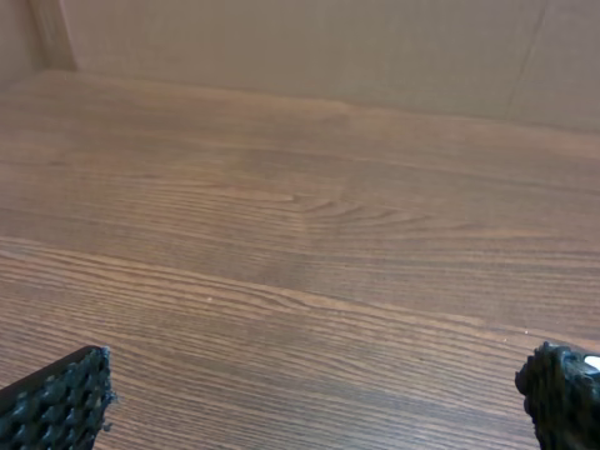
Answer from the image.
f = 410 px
From the camera's point of view, which is nearer: the spot at (109, 226) or the spot at (444, 33)?
A. the spot at (444, 33)
B. the spot at (109, 226)
B. the spot at (109, 226)
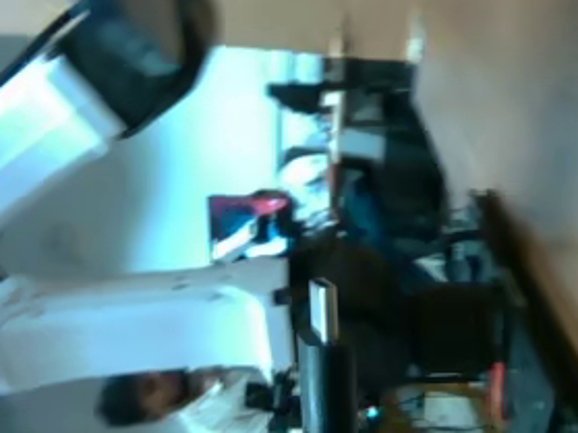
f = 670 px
From the camera's point of view, which is nearer: the spot at (230, 11) or the spot at (121, 284)?
A. the spot at (230, 11)
B. the spot at (121, 284)
B. the spot at (121, 284)
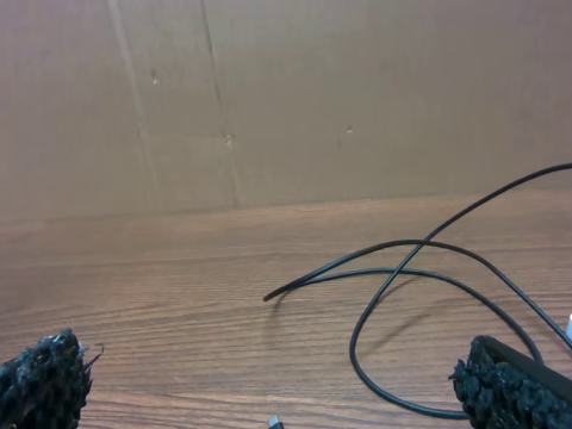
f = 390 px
From the camera's point of view, which is nearer: the spot at (22, 165) or the spot at (149, 49)?
A. the spot at (149, 49)
B. the spot at (22, 165)
A. the spot at (149, 49)
